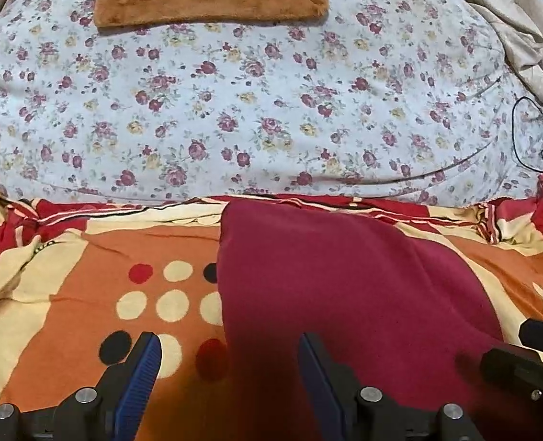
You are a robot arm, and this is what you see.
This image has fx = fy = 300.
Input: Give me the depth of point x=195, y=171.
a: 0.413 metres
b: 0.769 metres
Output: a
Input: Give me the depth of point x=58, y=84.
a: 0.387 metres
b: 0.203 metres
Output: a
Input: Give me the depth of point x=95, y=72.
a: 0.830 metres
b: 0.392 metres
Output: b
Input: Give me the depth of point x=23, y=77.
a: 0.218 metres
b: 0.366 metres
Output: b
Input: Give me the depth of point x=356, y=239.
a: 0.138 metres
b: 0.195 metres
Output: b
